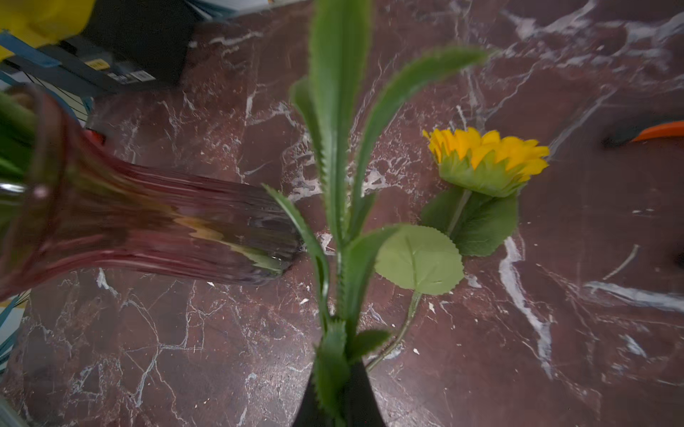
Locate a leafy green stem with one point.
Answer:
(335,156)

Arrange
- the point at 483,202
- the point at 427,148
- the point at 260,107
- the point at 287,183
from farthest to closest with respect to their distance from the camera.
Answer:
1. the point at 260,107
2. the point at 287,183
3. the point at 427,148
4. the point at 483,202

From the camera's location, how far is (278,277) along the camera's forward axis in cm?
29.1

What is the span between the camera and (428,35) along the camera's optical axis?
28.0 centimetres

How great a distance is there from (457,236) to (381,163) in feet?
0.35

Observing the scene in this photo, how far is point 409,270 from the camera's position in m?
0.21

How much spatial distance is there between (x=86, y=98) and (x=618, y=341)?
36.76 inches

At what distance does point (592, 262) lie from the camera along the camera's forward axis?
0.19 metres

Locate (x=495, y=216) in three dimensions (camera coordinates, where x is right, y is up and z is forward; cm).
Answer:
(13.6, -0.5, 20.4)

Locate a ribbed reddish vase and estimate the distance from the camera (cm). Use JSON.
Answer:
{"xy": [148, 225], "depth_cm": 15.0}

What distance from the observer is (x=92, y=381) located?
1.229 ft

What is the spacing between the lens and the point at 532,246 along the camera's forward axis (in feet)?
0.68

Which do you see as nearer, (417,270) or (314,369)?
(314,369)

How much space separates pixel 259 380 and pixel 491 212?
0.29 m

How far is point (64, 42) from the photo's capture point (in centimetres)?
33.9

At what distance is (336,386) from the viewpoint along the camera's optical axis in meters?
0.07

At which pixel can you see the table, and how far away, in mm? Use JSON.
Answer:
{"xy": [554, 295], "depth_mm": 197}

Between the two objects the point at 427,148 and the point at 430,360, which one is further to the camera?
the point at 427,148

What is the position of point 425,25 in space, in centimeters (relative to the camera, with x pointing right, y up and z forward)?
(10.6, 20.4, 28.3)

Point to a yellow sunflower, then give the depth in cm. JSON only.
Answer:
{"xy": [488, 156], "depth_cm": 17.7}

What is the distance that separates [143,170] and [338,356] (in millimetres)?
163
